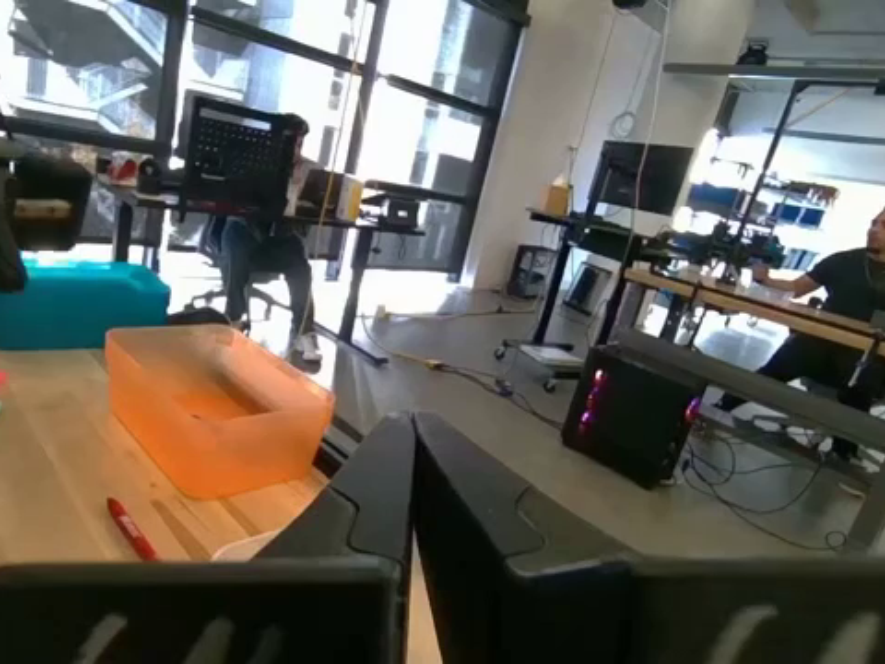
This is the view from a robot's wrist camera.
<question>Is the red crayon beyond where the jaws end up after a 31 centimeters advance along their pointing direction? Write 1 for yes and 0 for no.</question>
<answer>0</answer>
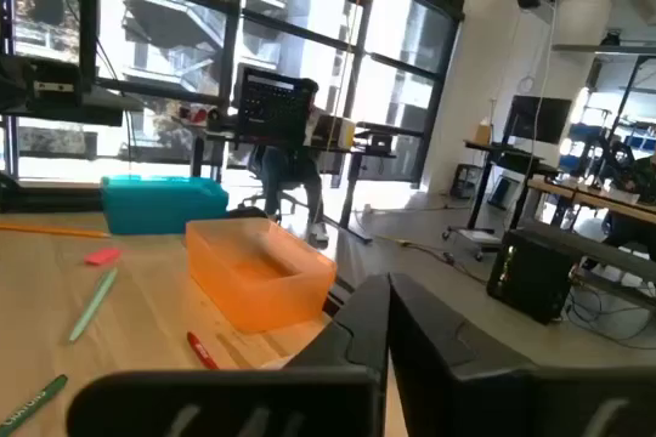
<question>Is the red crayon at (196,345) beyond where the jaws end up after a 50 centimeters advance along their pointing direction? Write 1 for yes and 0 for no.</question>
<answer>0</answer>
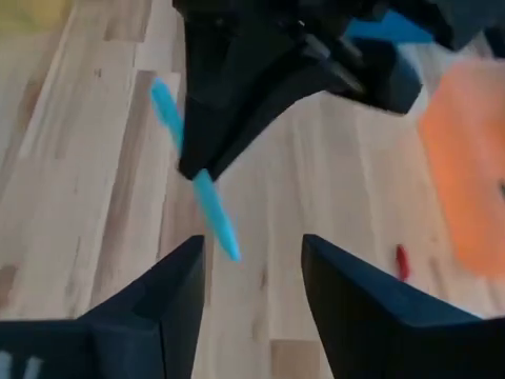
<question>Is the orange bin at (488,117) beyond where the jaws end up after a 50 centimeters advance along their pointing direction? Write 1 for yes and 0 for no.</question>
<answer>0</answer>
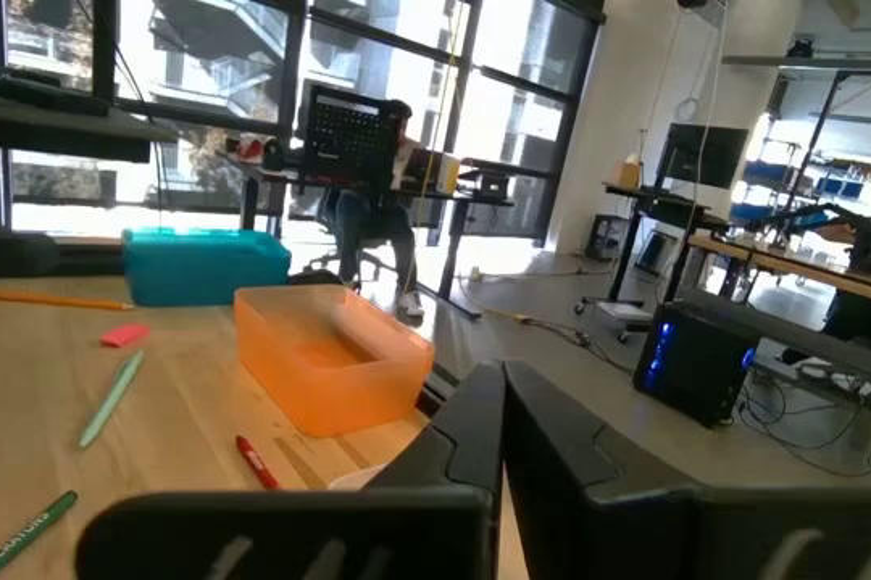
<question>Is the red crayon beyond where the jaws end up after a 10 centimeters advance along their pointing direction? Write 1 for yes and 0 for no.</question>
<answer>1</answer>
